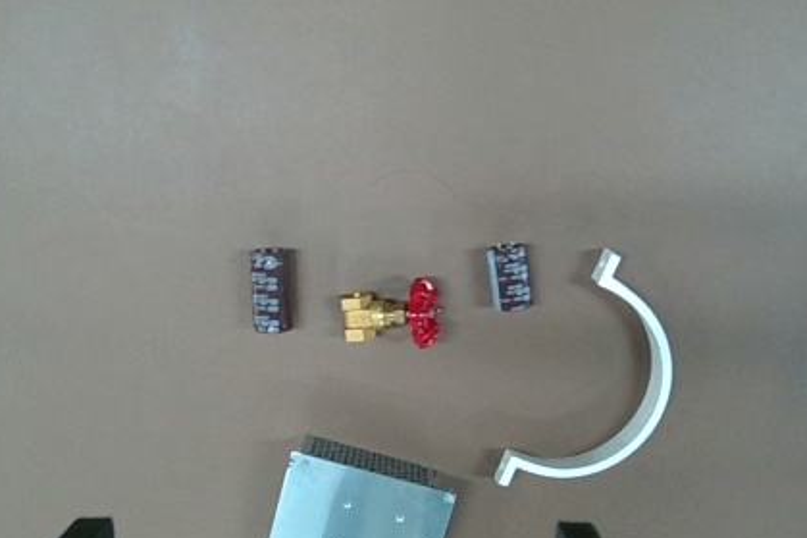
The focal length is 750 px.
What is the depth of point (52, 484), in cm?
61.8
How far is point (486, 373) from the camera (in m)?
0.591
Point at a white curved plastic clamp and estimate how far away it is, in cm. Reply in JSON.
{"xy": [578, 465], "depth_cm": 58.1}
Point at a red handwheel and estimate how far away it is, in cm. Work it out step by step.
Location: (424, 309)
Endpoints: (424, 278), (424, 348)
Size in pixels = 348 - 278 = 70 px
True size ≈ 5.1 cm
Distance from the camera = focal length * true size / size in pixels = 750 * 5.1 / 70 = 54.6 cm
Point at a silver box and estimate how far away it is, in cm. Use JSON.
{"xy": [361, 521], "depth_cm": 57.6}
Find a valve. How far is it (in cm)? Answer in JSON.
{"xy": [368, 315], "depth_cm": 55.7}
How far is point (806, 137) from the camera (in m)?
0.552
